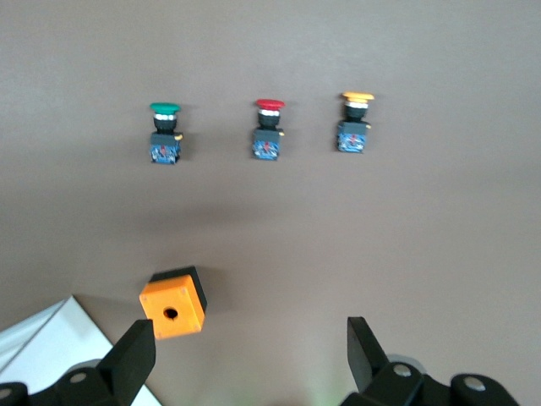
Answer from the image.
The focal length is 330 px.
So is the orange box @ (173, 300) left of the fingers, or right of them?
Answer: left
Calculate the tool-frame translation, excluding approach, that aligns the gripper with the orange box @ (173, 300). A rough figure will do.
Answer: left: 5 inches / down: 4 inches
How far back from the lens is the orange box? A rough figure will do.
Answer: 19 inches
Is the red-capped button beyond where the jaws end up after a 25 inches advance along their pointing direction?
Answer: no
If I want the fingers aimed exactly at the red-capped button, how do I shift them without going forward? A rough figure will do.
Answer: right: 0 inches / up: 6 inches
